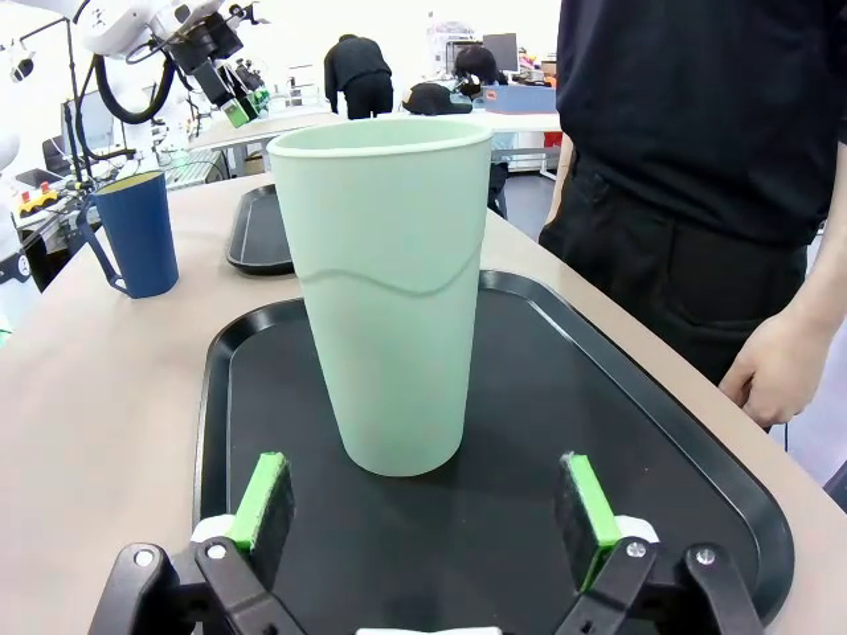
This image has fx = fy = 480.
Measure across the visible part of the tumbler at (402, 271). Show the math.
True span ≈ 17.7 cm
Edges: (375, 119), (437, 467)
Apparent span = √((437 - 375)² + (467 - 119)²) = 353 px
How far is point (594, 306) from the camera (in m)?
0.38
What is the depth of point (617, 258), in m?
0.45
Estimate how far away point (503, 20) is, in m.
4.27
